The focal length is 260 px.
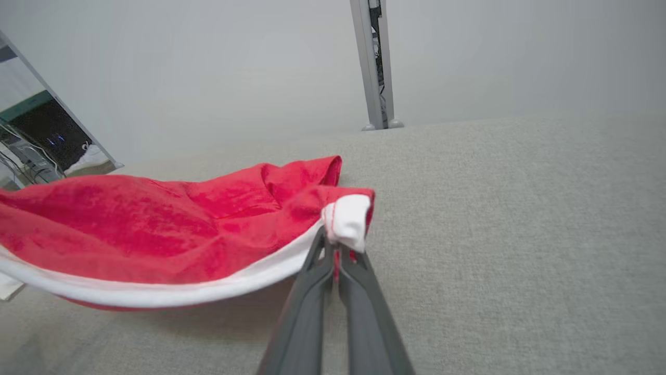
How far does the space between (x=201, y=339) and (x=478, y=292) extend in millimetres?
211

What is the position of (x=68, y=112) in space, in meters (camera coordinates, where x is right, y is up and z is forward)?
(-0.878, 0.319, 0.809)

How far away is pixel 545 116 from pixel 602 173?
13.8cm

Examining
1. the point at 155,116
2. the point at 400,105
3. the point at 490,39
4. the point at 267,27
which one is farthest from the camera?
the point at 155,116

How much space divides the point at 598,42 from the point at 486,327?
2.120 feet

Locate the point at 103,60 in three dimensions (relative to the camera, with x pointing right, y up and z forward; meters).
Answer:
(-0.624, 0.403, 0.665)

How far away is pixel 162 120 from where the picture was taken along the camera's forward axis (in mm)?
773

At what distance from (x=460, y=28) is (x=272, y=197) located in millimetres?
523

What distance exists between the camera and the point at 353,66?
58.4 cm

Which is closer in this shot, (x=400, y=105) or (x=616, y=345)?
(x=616, y=345)

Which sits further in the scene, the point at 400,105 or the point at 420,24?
the point at 400,105

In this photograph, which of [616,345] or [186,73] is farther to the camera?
[186,73]

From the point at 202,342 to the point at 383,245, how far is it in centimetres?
16.4

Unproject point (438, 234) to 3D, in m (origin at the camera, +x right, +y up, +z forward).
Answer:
(0.088, -0.022, 0.215)

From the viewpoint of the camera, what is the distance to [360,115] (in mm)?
662

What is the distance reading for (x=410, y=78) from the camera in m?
0.58

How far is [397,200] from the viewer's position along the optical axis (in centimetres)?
25.6

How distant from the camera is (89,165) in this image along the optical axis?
3.901 ft

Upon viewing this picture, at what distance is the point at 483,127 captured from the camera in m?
0.34

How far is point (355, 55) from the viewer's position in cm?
56.7

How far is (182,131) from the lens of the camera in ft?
2.60

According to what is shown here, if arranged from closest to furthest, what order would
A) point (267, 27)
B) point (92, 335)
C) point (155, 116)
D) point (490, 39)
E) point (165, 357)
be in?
point (165, 357)
point (92, 335)
point (490, 39)
point (267, 27)
point (155, 116)

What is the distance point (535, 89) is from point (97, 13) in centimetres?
103.5
